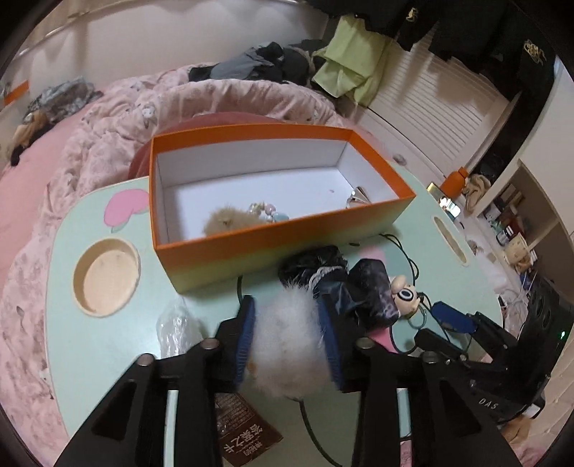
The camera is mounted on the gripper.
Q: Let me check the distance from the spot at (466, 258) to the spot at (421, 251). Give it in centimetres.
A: 13.4 cm.
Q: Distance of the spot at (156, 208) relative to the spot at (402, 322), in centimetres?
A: 25.5 cm.
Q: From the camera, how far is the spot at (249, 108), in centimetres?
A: 49.3 cm.
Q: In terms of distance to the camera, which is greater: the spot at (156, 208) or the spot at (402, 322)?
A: The spot at (402, 322).
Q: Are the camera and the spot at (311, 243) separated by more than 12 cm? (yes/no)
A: Yes.
